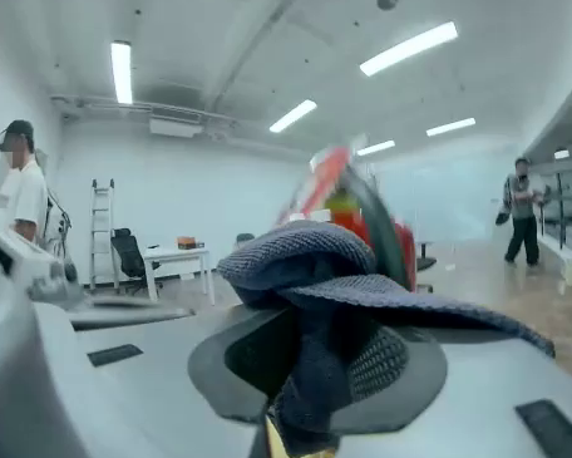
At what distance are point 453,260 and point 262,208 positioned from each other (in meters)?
4.41

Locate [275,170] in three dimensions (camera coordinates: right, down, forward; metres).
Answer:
(-0.319, -1.589, 5.017)

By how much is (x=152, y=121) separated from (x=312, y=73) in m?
3.09

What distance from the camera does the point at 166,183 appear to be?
11.932ft

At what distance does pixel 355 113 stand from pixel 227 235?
4494 mm

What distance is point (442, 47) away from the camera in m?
1.59

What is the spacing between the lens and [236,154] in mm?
4437

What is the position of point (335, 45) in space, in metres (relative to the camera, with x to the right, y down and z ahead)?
(0.664, -2.878, 2.093)

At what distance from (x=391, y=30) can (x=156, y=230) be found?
17.751 feet

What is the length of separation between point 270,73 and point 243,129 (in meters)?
1.52

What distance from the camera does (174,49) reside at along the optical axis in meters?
1.88

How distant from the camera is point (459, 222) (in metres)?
3.85

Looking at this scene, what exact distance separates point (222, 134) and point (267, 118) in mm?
1460

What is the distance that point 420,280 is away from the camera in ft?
7.81

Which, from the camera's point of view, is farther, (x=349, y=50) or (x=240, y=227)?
(x=240, y=227)

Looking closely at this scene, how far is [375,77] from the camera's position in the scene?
2.74 metres

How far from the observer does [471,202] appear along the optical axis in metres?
3.54

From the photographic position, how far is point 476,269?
2.14 metres

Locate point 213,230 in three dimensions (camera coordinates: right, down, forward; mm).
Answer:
(-1589, 49, 4190)

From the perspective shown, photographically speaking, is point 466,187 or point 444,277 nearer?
point 444,277

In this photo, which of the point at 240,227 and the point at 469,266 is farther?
the point at 240,227
